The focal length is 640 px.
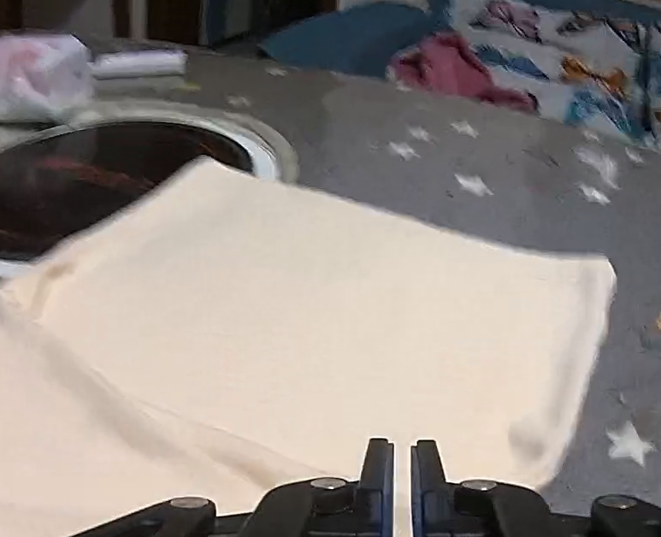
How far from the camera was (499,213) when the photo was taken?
420 millimetres

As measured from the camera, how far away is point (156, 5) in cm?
239.3

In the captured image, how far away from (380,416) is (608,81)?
166.5 centimetres

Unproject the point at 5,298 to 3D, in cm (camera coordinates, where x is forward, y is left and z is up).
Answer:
(27.9, 15.7, -1.2)

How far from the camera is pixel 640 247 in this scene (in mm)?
396

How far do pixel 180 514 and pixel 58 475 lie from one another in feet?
0.438

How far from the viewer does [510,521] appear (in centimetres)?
8.6

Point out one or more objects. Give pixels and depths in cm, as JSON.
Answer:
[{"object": "garment", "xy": [270, 308], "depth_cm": 30.9}]

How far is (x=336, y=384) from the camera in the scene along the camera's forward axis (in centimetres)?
26.6

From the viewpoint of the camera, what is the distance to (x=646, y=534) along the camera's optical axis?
0.074 m

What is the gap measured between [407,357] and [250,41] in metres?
3.411

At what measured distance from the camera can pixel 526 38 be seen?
1660mm

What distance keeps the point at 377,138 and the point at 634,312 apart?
26.9 centimetres

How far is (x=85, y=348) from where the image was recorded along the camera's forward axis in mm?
272

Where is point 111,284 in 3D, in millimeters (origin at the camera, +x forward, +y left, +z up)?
(317, 113, -7)

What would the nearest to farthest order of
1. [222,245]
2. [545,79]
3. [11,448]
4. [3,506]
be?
[3,506], [11,448], [222,245], [545,79]

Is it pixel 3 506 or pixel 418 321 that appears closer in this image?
pixel 3 506

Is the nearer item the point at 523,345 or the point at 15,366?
the point at 15,366
